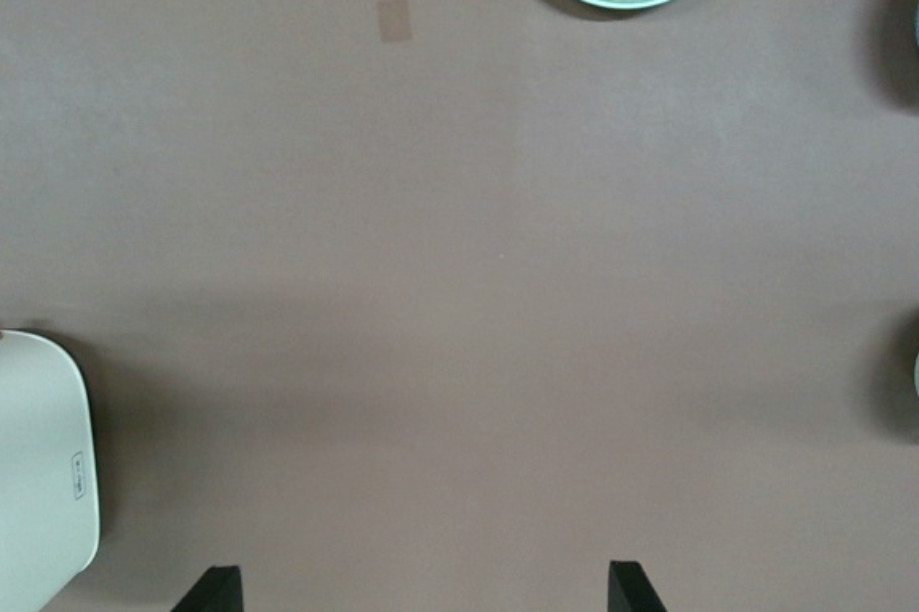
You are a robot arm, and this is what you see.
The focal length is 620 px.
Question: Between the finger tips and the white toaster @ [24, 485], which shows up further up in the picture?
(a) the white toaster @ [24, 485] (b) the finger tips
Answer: (a) the white toaster @ [24, 485]

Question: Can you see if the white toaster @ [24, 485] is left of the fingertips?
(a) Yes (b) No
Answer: (a) Yes

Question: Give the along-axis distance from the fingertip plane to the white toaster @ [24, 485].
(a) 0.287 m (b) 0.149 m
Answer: (a) 0.287 m

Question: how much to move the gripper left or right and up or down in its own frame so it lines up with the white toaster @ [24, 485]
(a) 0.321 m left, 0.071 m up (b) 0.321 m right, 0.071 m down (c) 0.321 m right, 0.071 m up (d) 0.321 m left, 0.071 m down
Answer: (d) 0.321 m left, 0.071 m down

